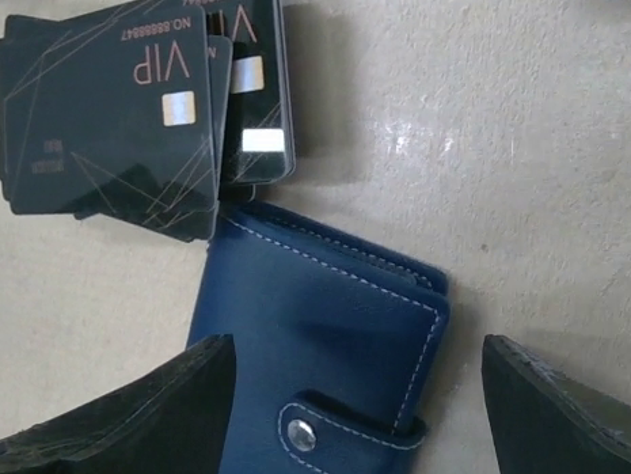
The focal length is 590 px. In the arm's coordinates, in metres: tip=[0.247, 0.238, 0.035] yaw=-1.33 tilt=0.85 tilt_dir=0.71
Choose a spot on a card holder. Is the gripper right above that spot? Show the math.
Card holder: at (330, 306)
Spot straight below the gripper: (373, 346)
Error right in the picture: about -0.012 m
Error up in the picture: about 0.010 m
Picture right, in the arm's axes = (cos(yaw), sin(yaw)) = (cos(-1.33), sin(-1.33)) = (0.238, -0.971)
Picture up, in the arm's axes = (-sin(yaw), cos(yaw)) = (0.971, 0.238)
Move = error right * picture right + error up * picture up = -0.012 * (0.238, -0.971) + 0.010 * (0.971, 0.238) = (0.007, 0.014) m
New position = tip + move = (0.247, 0.238) + (0.007, 0.014) = (0.254, 0.252) m
Length of the move = sqrt(0.007^2 + 0.014^2) = 0.016 m
Lined up (within 0.02 m)? 0.016 < 0.02, so yes
